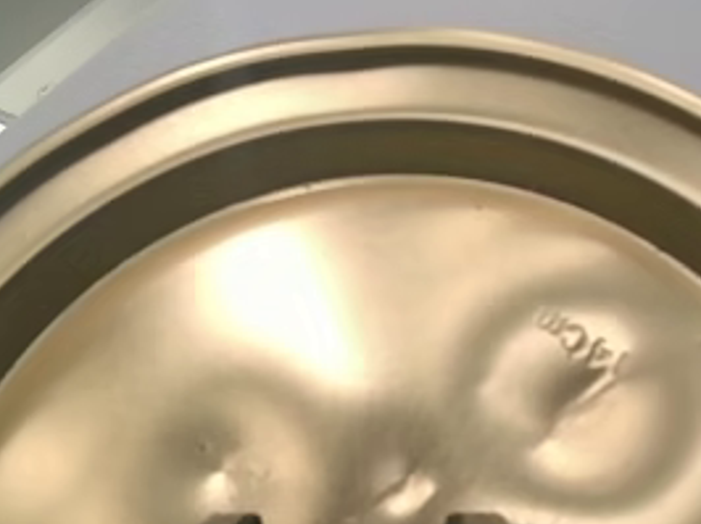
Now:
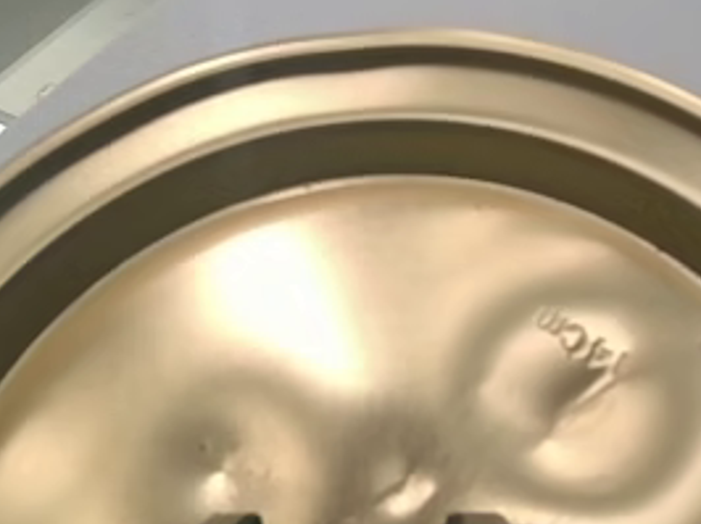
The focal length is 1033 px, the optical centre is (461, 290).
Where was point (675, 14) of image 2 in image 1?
[678, 13]
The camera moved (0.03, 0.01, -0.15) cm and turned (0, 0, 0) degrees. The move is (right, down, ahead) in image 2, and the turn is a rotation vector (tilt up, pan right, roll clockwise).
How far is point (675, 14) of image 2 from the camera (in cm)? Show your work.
Match in image 1: (678, 13)
Lens distortion: small
Without the rotation = (678, 13) rotated by (0, 0, 0) degrees = (678, 13)
Disparity in x = 678 - 675 = 3 px, too small to triangulate
Depth by eye ≈ 30.2 cm
